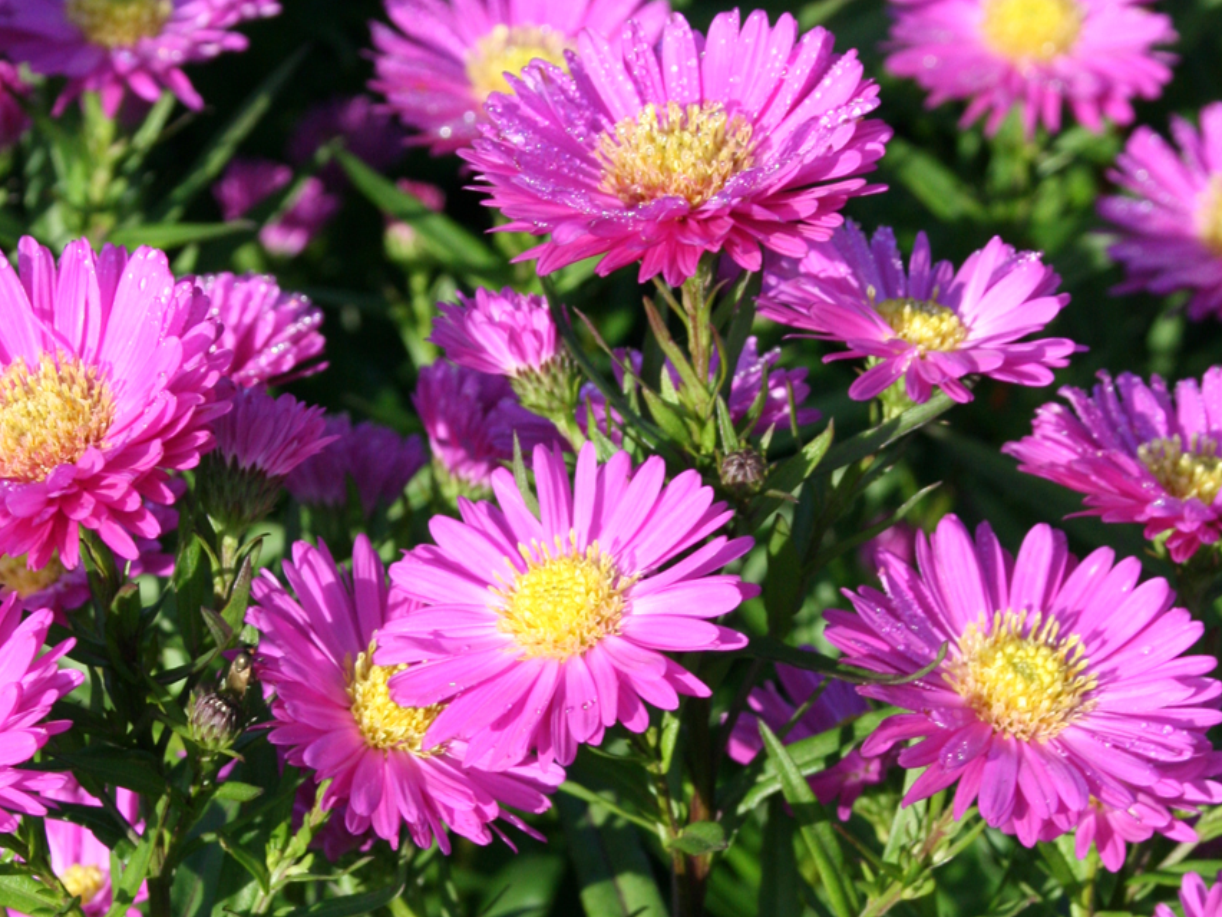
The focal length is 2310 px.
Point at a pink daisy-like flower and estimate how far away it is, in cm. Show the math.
Location: (681, 147)
Edges: (481, 172), (879, 121)
Span in pixels = √((879 - 481)² + (172 - 121)²) = 401 px
Real span ≈ 3.4 cm
Depth = focal length × real span / span in pixels = 2310 × 3.4 / 401 = 19.6 cm
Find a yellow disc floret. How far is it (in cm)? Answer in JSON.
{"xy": [36, 418], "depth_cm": 18.9}
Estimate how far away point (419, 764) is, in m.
0.191
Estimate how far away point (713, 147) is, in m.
0.197
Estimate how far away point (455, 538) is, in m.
0.194
